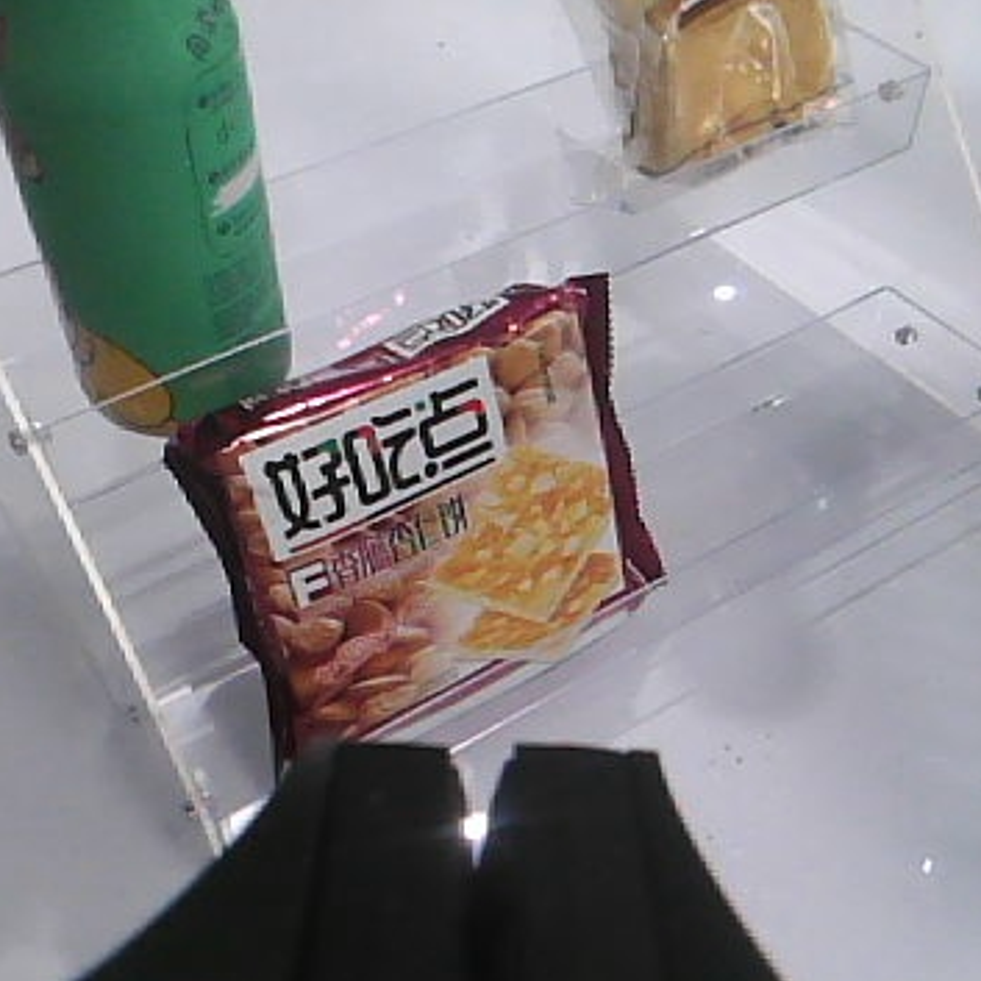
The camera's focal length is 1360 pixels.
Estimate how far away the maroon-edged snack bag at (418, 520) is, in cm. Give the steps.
True size ~ 13.6 cm
Opposite edges: (232, 590), (623, 444)
Size in pixels = sqrt((623 - 232)**2 + (590 - 444)**2) = 417 px
Depth = focal length * true size / size in pixels = 1360 * 13.6 / 417 = 44.4 cm
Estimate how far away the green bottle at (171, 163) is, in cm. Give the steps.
True size ~ 6.3 cm
Opposite edges: (20, 191), (258, 148)
Size in pixels = sqrt((258 - 20)**2 + (191 - 148)**2) = 242 px
Depth = focal length * true size / size in pixels = 1360 * 6.3 / 242 = 35.4 cm
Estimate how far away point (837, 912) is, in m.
0.408
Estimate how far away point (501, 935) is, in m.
0.091
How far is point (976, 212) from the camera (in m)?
0.656
